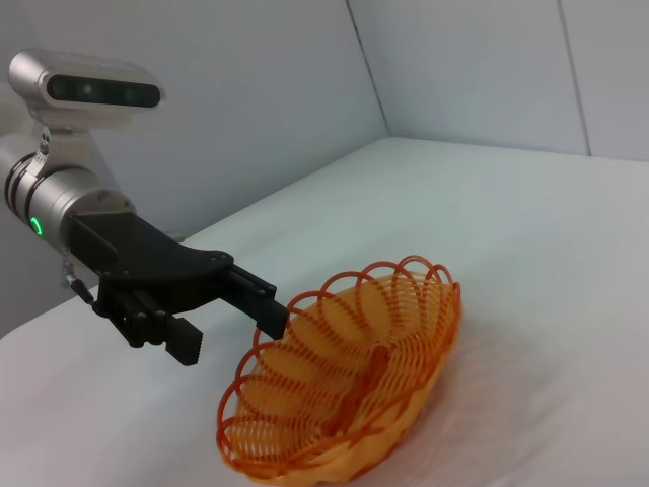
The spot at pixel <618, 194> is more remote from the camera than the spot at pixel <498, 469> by 211 mm.
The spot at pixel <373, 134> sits 1048 mm from the camera.
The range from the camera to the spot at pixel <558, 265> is 498 mm.
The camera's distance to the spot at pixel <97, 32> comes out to 860 mm.
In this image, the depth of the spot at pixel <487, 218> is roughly 618 mm.
